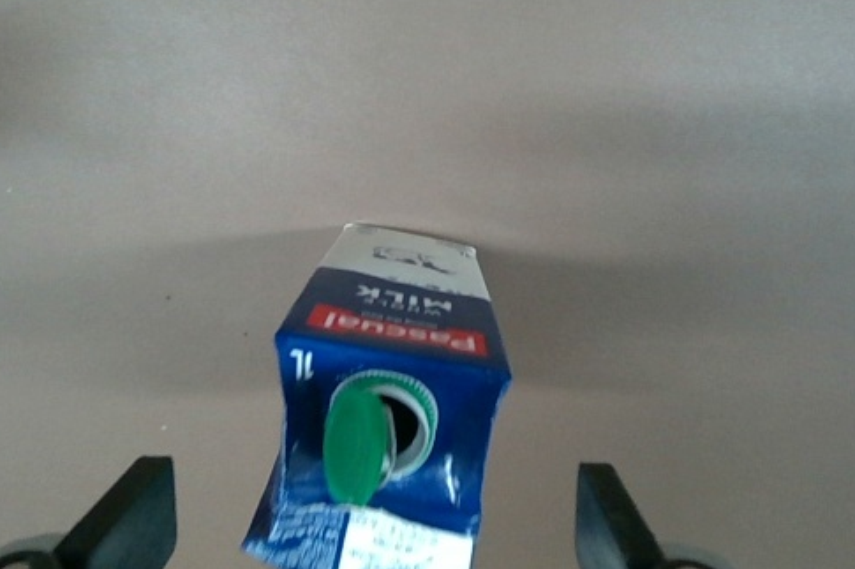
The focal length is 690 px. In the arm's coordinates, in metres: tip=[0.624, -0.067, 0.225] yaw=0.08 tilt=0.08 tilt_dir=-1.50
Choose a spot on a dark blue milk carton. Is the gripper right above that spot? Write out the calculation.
Dark blue milk carton: pixel (392, 358)
Spot straight below the gripper: (381, 458)
Gap right in the picture ~ 0.003 m
Gap up in the picture ~ 0.021 m
Picture right, in the arm's axes = (cos(yaw), sin(yaw)) = (cos(0.08), sin(0.08)) = (0.997, 0.080)
Picture up, in the arm's axes = (-sin(yaw), cos(yaw)) = (-0.080, 0.997)
Move = gap right * picture right + gap up * picture up = 0.003 * (0.997, 0.080) + 0.021 * (-0.080, 0.997) = (0.001, 0.021) m
New position = tip + move = (0.624, -0.067) + (0.001, 0.021) = (0.625, -0.046) m
Length of the move = sqrt(0.001**2 + 0.021**2) = 0.021 m
Lined up (within 0.02 m)? 0.021 >= 0.02, so no
